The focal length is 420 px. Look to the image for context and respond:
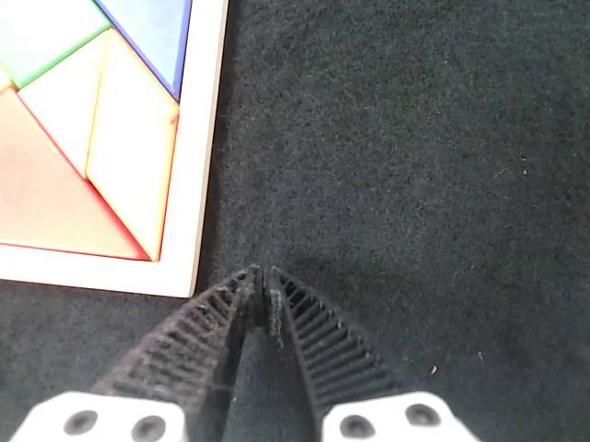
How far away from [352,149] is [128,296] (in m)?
0.087

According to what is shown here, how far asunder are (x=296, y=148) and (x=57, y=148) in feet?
0.252

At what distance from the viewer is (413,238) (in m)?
0.139

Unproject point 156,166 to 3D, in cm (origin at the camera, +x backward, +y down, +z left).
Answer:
(-13.5, -1.6, 4.3)

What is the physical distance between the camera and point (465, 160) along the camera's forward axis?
142mm

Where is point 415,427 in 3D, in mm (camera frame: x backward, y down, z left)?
(-74, 37, -22)

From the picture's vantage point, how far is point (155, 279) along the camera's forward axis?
13.2 cm

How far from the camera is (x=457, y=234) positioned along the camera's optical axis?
0.457 ft

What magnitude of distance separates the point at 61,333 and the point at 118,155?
0.059 metres

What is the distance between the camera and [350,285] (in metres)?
0.136

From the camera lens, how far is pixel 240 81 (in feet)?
0.463

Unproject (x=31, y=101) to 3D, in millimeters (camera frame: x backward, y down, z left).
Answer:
(-136, -37, 83)

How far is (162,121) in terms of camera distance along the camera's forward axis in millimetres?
137

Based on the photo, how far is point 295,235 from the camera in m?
0.137

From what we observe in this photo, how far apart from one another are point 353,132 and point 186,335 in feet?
0.276

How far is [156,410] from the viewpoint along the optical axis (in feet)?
0.248

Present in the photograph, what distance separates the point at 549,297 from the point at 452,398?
0.152 feet

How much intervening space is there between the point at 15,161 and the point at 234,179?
70mm
